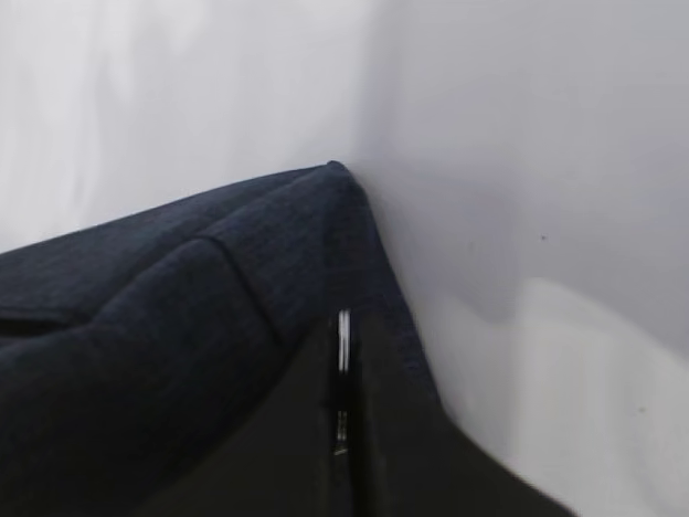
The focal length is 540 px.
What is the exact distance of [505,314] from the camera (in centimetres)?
15.0

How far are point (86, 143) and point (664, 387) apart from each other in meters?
0.388

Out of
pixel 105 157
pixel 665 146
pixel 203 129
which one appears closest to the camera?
pixel 665 146

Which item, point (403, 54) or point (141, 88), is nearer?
point (403, 54)

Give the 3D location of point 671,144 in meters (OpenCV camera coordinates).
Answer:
(0.073, -0.026, 0.121)

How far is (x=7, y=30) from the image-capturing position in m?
0.579

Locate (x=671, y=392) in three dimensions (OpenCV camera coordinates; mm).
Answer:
(72, 29, 121)

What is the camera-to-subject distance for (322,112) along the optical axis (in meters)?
0.206

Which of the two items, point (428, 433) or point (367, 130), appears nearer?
point (428, 433)

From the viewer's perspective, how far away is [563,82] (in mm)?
138

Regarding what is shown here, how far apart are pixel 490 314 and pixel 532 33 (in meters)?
0.077

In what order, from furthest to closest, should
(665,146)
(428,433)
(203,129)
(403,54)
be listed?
(203,129) → (403,54) → (665,146) → (428,433)

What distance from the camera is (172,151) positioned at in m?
0.295

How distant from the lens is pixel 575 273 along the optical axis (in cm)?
13.6

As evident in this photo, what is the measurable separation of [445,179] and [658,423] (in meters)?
0.084

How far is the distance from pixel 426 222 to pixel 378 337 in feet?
0.235

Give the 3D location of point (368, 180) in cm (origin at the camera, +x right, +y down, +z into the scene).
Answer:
(0.8, -2.7, 18.8)

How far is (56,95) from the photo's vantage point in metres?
0.444

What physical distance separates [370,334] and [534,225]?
0.208 ft

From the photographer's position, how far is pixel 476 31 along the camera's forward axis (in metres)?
0.157

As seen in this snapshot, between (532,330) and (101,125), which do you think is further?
(101,125)

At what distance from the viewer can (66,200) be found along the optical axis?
1.372 ft

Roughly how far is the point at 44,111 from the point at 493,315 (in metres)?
0.458
